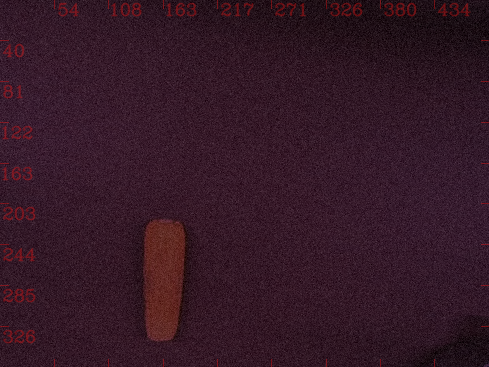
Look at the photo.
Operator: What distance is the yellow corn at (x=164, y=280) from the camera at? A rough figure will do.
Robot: Along the camera's viewing axis, the yellow corn at (x=164, y=280) is 56 cm out.
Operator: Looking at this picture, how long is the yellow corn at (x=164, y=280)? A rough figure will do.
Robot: The object referred to as the yellow corn at (x=164, y=280) is roughly 15 cm long.
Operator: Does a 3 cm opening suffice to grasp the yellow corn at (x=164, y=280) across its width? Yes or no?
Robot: No.
